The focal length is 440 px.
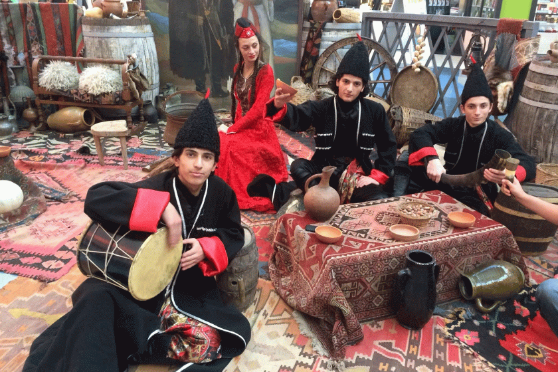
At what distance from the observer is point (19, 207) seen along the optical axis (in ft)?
12.5

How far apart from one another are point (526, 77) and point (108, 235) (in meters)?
4.39

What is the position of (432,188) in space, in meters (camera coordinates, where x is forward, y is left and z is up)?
(3.79, -1.33, -0.03)

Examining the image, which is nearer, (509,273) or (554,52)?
(509,273)

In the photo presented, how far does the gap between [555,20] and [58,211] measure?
22.1 feet

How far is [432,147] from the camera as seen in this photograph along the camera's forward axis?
3635 millimetres

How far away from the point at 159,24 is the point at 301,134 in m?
2.88

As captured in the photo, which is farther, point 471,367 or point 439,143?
point 439,143

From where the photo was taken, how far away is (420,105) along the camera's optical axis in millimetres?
6066

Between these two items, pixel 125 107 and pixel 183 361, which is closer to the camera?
pixel 183 361

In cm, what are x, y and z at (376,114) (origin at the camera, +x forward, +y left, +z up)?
(359, -81, 59)

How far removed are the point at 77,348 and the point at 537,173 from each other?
13.2ft

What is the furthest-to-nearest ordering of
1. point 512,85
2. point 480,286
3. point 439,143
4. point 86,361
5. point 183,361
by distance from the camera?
point 512,85 → point 439,143 → point 480,286 → point 183,361 → point 86,361

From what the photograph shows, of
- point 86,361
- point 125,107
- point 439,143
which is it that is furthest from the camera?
point 125,107

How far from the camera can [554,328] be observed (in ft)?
7.93

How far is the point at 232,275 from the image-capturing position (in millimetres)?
2545

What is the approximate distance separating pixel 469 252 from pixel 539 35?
11.1ft

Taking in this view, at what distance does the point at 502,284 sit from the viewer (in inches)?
108

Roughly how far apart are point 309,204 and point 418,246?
71cm

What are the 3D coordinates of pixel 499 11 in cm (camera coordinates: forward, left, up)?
(643, -326, 257)

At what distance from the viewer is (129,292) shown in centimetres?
199

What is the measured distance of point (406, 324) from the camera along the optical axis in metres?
2.62

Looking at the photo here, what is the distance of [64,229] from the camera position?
365cm
